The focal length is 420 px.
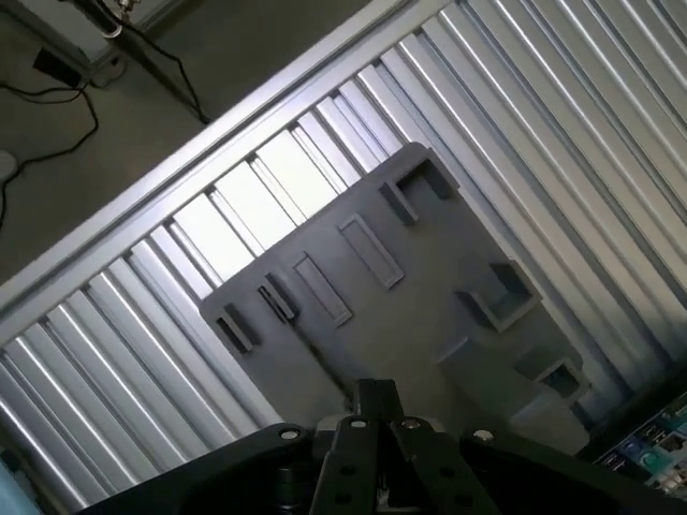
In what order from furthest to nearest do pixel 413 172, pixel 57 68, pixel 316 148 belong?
pixel 57 68
pixel 316 148
pixel 413 172

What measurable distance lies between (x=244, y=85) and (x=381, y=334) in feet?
3.409

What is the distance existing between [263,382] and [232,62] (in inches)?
42.58

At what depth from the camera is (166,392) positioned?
32.1 cm

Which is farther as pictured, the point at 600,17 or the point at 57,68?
the point at 57,68

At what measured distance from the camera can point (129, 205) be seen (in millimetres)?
315

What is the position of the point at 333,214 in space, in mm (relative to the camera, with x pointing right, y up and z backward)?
(-7, 36, -312)

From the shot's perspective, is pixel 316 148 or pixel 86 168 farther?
pixel 86 168

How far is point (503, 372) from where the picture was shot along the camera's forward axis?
0.227 metres

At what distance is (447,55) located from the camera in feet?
1.058

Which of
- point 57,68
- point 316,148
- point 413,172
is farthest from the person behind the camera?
point 57,68

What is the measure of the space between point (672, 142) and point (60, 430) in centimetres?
52.1

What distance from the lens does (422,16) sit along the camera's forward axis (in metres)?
0.321

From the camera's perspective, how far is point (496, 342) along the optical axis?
31.4 centimetres

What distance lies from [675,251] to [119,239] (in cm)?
42.9

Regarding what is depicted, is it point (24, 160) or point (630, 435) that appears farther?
point (24, 160)

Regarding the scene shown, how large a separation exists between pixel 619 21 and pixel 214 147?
330mm

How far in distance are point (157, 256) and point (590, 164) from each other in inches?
13.40

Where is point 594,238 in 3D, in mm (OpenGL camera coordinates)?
(195, 18, -324)

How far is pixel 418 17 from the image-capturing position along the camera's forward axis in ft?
1.052

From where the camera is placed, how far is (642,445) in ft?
0.962

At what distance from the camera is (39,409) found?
31.6cm

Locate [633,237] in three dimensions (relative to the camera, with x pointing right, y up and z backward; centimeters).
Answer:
(22.8, 1.9, -32.7)
